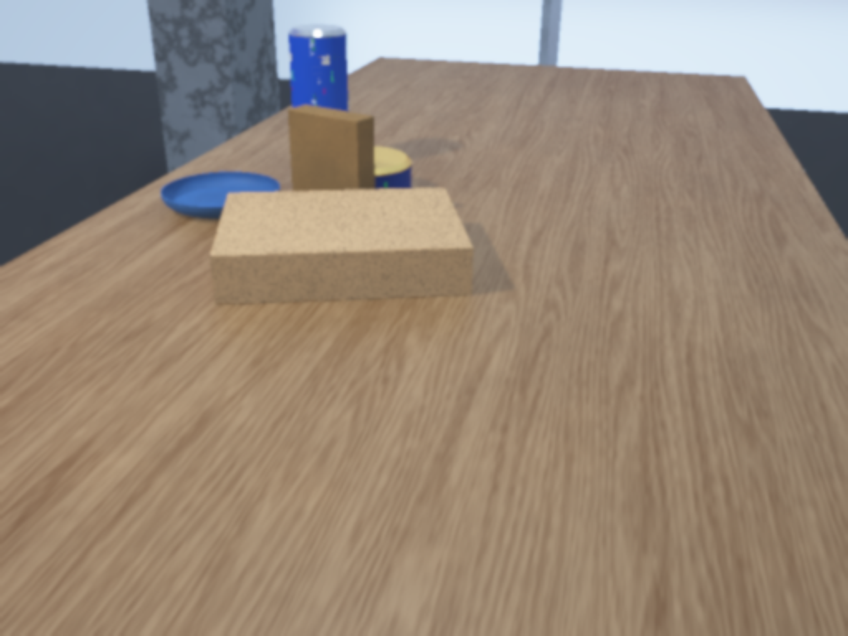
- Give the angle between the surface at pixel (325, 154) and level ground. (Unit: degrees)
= 90
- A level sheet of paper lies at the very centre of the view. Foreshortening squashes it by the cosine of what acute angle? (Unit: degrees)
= 64
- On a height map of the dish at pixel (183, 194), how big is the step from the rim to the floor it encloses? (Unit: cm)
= 1.2
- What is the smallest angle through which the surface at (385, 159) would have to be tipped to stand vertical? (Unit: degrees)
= 89
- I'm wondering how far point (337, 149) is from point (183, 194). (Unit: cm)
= 16.6
